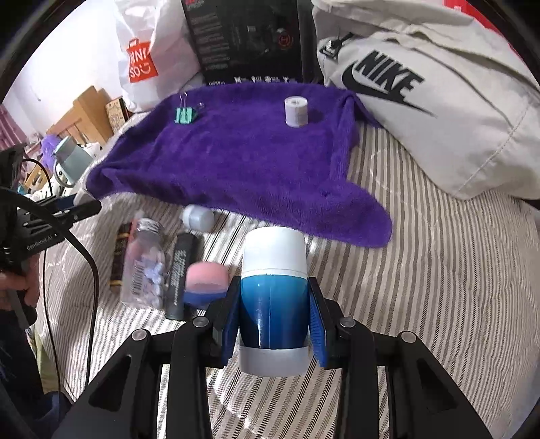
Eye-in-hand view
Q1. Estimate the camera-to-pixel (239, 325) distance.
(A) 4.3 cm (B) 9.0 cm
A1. B

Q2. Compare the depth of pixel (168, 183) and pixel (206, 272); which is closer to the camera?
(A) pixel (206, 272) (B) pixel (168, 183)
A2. A

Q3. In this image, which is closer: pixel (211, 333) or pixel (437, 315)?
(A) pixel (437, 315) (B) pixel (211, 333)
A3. B

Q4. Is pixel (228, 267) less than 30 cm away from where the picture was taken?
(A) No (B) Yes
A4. B

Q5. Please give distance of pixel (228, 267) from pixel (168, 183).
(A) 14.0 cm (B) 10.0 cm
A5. B

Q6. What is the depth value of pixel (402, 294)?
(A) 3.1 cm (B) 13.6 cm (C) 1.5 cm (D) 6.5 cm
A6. B

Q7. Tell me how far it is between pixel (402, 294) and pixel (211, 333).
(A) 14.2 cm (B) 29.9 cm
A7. A

